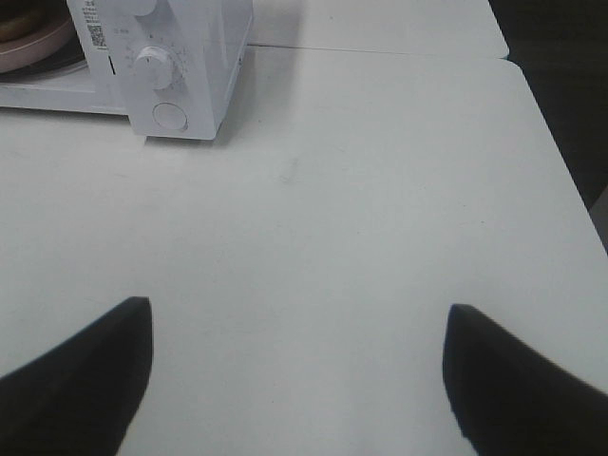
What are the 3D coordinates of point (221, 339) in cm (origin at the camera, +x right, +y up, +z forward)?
(-6.6, -10.3, 37.9)

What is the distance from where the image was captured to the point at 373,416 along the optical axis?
34.0 centimetres

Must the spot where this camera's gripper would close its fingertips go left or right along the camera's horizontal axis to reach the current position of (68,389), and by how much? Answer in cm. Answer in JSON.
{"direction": "left", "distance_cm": 3.8}

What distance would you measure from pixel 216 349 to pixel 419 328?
0.539 feet

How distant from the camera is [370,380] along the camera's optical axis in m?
0.358

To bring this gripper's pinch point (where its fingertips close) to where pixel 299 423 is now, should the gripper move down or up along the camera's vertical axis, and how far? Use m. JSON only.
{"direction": "down", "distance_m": 0.118}

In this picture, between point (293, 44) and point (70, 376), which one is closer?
point (70, 376)

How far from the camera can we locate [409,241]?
45.1 cm

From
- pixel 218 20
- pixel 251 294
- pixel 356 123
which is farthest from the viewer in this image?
pixel 356 123

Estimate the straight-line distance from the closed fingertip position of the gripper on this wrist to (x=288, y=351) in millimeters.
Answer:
265

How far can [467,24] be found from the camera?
0.748 metres

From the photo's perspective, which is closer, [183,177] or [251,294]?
[251,294]

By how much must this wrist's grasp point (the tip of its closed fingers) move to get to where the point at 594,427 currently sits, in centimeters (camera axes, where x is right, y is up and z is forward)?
(4.2, 0.0, -5.1)

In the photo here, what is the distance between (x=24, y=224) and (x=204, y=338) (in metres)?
0.224

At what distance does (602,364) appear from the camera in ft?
1.222

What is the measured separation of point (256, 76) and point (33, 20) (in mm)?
264

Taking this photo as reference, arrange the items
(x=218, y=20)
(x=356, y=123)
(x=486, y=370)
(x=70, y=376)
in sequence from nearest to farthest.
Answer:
(x=70, y=376)
(x=486, y=370)
(x=218, y=20)
(x=356, y=123)

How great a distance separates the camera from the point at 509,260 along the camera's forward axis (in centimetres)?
43.9

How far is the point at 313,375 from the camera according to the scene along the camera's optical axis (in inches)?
14.15

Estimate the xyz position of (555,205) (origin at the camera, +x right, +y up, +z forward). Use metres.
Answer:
(0.257, 0.005, 0.490)

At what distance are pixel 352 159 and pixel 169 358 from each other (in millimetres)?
285

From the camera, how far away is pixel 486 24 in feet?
2.460

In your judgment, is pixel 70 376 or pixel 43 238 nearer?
pixel 70 376

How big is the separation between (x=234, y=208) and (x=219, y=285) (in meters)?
0.092

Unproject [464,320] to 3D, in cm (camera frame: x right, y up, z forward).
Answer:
(3.7, -2.5, 11.0)

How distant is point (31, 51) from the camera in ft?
1.726

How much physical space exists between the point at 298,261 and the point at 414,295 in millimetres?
106
